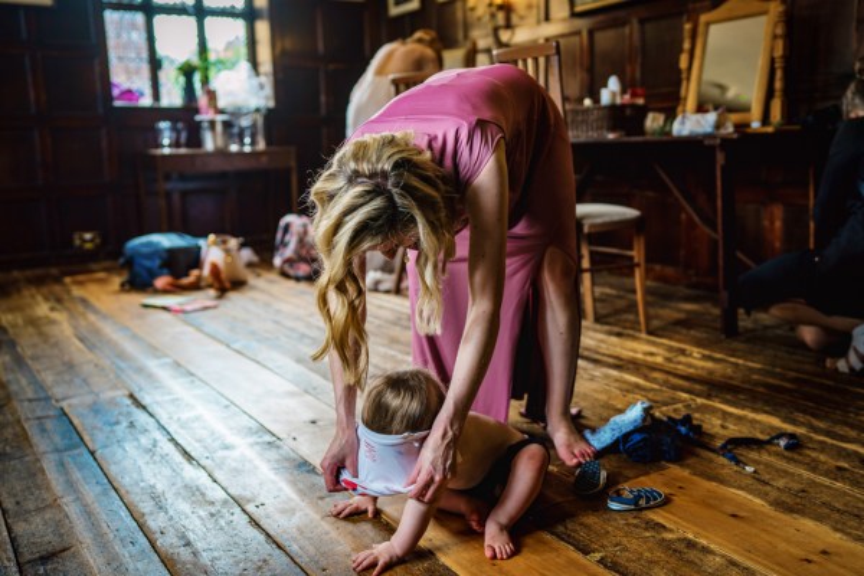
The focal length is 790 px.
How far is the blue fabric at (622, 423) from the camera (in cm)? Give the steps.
Edge pixels: (588, 442), (652, 406)
Actual size: about 18.7 cm
Size in pixels = sqrt((652 - 588)^2 + (442 - 406)^2) = 73 px
Distance from the camera = focal length * actual size / size in pixels = 790 * 18.7 / 73 = 202.4 cm
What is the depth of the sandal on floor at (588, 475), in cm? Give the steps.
Edge pixels: (590, 461), (590, 495)
Actual size: about 7.6 cm
Size in pixels = 495 - 461 = 34 px
Distance from the camera = focal length * actual size / size in pixels = 790 * 7.6 / 34 = 176.6 cm
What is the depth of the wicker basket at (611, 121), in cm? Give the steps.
Edge pixels: (566, 120), (645, 117)
Actual size: about 36.6 cm
Size in pixels = sqrt((645 - 566)^2 + (120 - 117)^2) = 79 px
Distance from the camera = focal length * actual size / size in pixels = 790 * 36.6 / 79 = 366.0 cm
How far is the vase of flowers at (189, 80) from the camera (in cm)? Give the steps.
Edge pixels: (187, 59), (187, 106)
Actual size: about 33.8 cm
Size in pixels = 106 - 59 = 47 px
Distance from the camera = focal length * actual size / size in pixels = 790 * 33.8 / 47 = 568.1 cm
